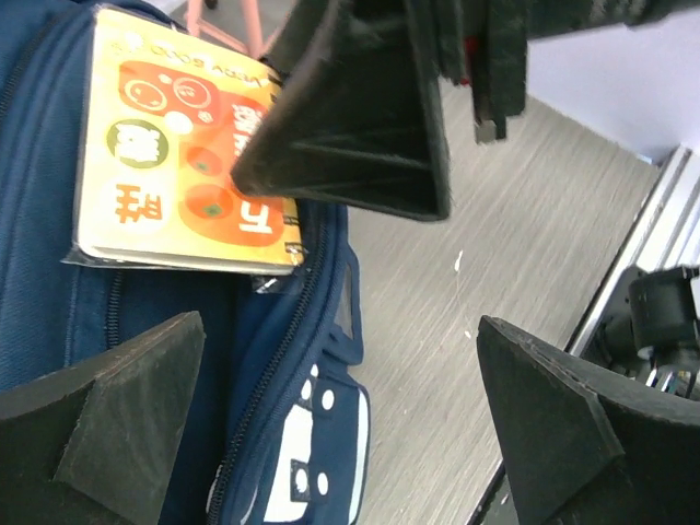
The depth of the spot at pixel column 434, row 316 is 21 inches.
Measured in 3D, the distance from the spot at pixel column 442, row 171 to the spot at pixel column 434, row 316 is 16 inches.
Between the spot at pixel column 652, row 168 and the spot at pixel column 127, row 218, the lens is nearest to the spot at pixel column 127, row 218.
The depth at the spot at pixel column 442, row 171 is 6 inches.
